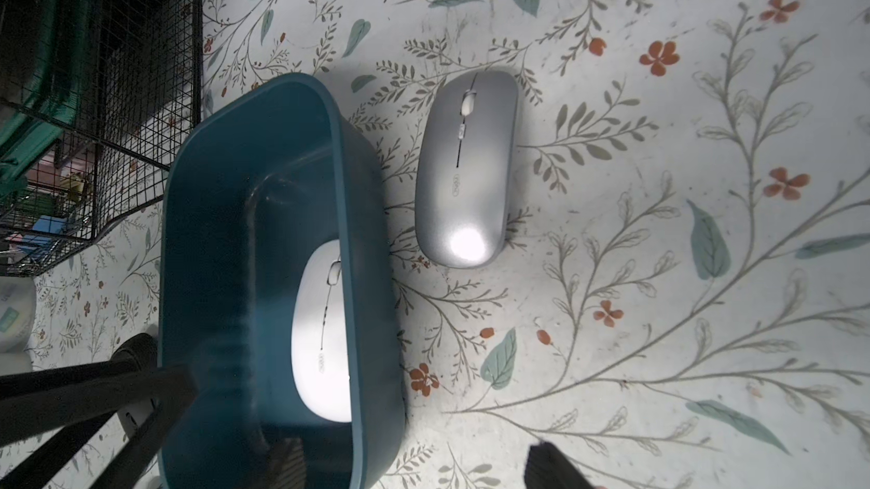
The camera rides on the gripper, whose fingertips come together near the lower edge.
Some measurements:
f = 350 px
The gripper's vertical error to the grey mouse at (465, 158), expressed in its own frame, is 1.9 inches up.
In the photo, the grey mouse at (465, 158) is found to the right of the gripper.
The gap from the gripper tips to the white mouse at (319, 357) is around 5.3 inches.
In the pointing direction, the distance still to close between the jaws and the grey mouse at (465, 158) is 5.4 inches.
